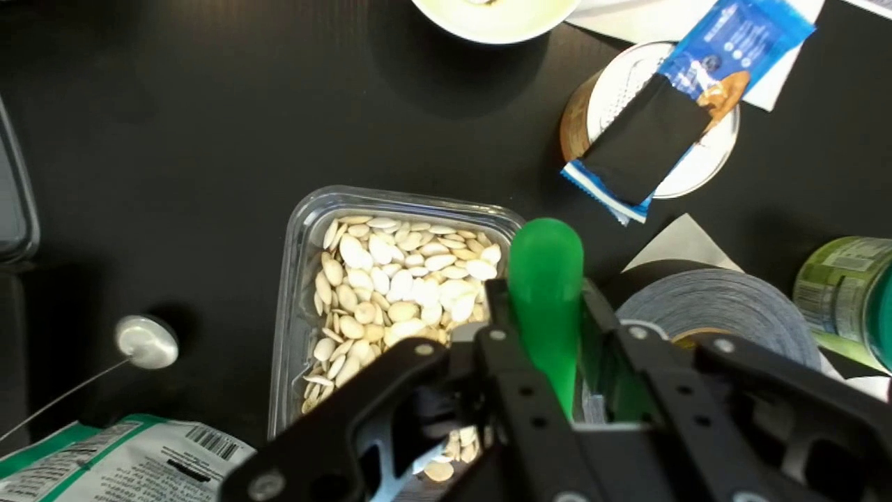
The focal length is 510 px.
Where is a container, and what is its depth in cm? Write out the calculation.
Location: (840, 288)
Edge pixels: (842, 238), (842, 354)
Apparent size = 354 - 238 = 116 px
Physical size: about 7.9 cm
Depth = focal length * physical size / apparent size = 510 * 7.9 / 116 = 34.7 cm
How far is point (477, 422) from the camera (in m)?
0.124
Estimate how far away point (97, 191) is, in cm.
33.4
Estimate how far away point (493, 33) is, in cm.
29.1
